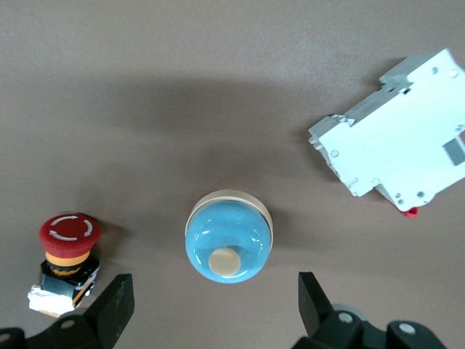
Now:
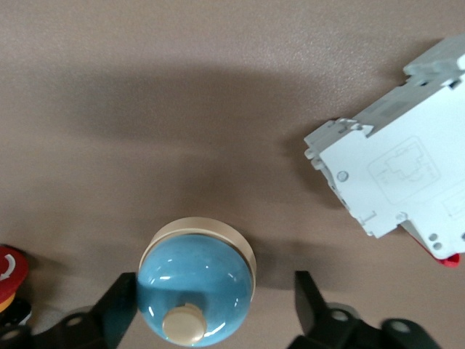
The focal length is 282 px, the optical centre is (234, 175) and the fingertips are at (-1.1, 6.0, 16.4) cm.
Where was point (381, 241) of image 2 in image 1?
[364, 206]
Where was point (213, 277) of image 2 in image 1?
[243, 230]
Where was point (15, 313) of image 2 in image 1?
[90, 264]
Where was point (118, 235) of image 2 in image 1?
[168, 205]
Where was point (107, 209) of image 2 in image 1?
[160, 184]
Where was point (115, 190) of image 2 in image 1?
[167, 170]
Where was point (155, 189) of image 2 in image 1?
[197, 168]
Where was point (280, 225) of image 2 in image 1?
[291, 195]
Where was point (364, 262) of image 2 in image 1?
[353, 223]
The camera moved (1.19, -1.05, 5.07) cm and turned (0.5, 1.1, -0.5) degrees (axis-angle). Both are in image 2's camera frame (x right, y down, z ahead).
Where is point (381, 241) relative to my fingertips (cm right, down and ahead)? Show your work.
Same point in image 1: (364, 206)
Lens distortion: small
Without the rotation = (364, 206) rotated by (-0.5, -1.1, 0.5) degrees = (357, 209)
Shift in y = 209 − 241 = -32 px
Pixels from centre = 209 − 175 = 34 px
Depth = (focal length × move down − pixels from centre × move ahead) ÷ shift = (282 × (-1.05) − 34 × 5.07) ÷ (-32) = (-296.1 − 172.38) ÷ (-32) = -468.48 ÷ (-32) = 14.6 cm
Right of the camera = (x − centre x) × depth ÷ focal length = (381 − 234) × 14.6 ÷ 282 = 7.6 cm
Down from the camera = (y − centre y) × depth ÷ focal length = (241 − 175) × 14.6 ÷ 282 = 3.4 cm
From the fingertips = (right, down, depth) − fingertips = (7.6, 3.4, 14.6) − (-1.1, 6.0, 16.4) = (8.7, -2.6, -1.8) cm
Between the fingers? no
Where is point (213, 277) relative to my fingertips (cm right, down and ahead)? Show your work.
Same point in image 1: (243, 230)
Lens distortion: small
Without the rotation = (243, 230) rotated by (-0.5, -1.1, 0.5) degrees = (237, 233)
Shift in y = 233 − 277 = -44 px
Pixels from centre = 233 − 175 = 58 px
Depth = (focal length × move down − pixels from centre × move ahead) ÷ shift = (282 × (-1.05) − 58 × 5.07) ÷ (-44) = (-296.1 − 294.06) ÷ (-44) = -590.16 ÷ (-44) = 13.4 cm
Right of the camera = (x − centre x) × depth ÷ focal length = (213 − 234) × 13.4 ÷ 282 = -1.0 cm
Down from the camera = (y − centre y) × depth ÷ focal length = (277 − 175) × 13.4 ÷ 282 = 4.8 cm
From the fingertips = (right, down, depth) − fingertips = (-1.0, 4.8, 13.4) − (-1.1, 6.0, 16.4) = (0.1, -1.2, -3.0) cm
Between the fingers? maybe
